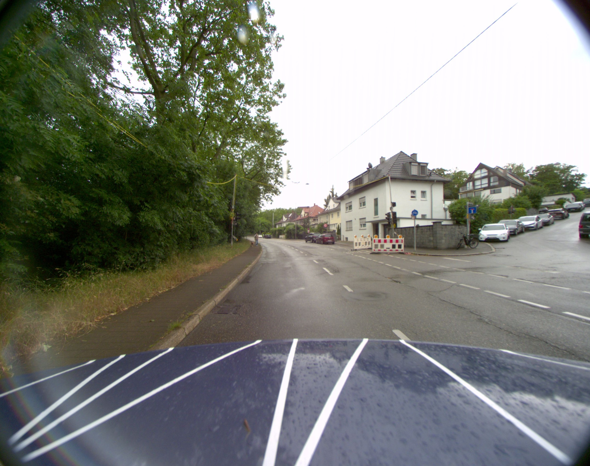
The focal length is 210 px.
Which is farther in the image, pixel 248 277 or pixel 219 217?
pixel 219 217

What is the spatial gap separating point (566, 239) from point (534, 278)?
1699 centimetres

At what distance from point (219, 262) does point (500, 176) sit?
65.7 m

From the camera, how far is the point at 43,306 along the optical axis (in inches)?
146

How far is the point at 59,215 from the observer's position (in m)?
3.71

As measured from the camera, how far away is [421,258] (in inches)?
473

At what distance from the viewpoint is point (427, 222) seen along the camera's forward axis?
21.0m

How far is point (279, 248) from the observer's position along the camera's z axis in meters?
23.1

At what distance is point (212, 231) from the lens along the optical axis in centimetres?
991

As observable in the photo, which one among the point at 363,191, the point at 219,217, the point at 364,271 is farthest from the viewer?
the point at 363,191

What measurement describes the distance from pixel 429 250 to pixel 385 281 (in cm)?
1009

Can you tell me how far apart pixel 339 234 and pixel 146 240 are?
35.7m

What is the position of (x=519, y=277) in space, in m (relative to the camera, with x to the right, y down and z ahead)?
(7.39, 1.39, 6.85)

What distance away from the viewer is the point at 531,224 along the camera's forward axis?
23.0 meters

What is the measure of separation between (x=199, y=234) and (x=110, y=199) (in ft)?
19.3

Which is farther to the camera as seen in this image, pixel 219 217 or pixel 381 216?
pixel 381 216

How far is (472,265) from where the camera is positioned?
30.7ft

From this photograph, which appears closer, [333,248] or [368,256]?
[368,256]

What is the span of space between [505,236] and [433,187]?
1020cm

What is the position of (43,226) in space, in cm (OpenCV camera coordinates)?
(-433, -15, 355)

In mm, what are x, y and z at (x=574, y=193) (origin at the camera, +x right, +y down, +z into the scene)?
(78854, -11686, 58736)

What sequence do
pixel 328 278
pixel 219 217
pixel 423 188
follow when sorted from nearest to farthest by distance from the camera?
pixel 328 278
pixel 219 217
pixel 423 188

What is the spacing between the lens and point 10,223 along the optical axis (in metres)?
3.73
